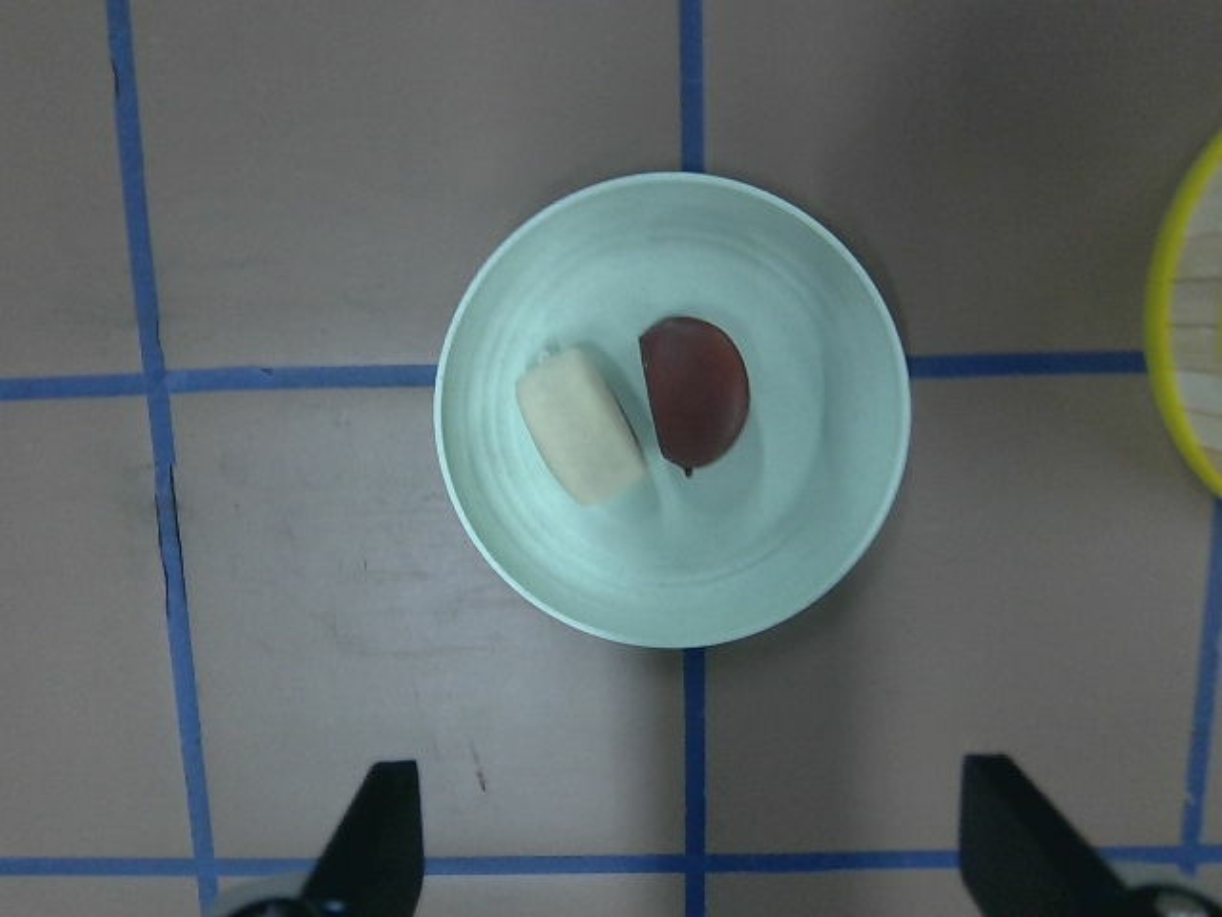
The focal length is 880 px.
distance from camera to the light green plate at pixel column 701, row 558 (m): 0.388
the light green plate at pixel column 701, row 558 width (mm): 192
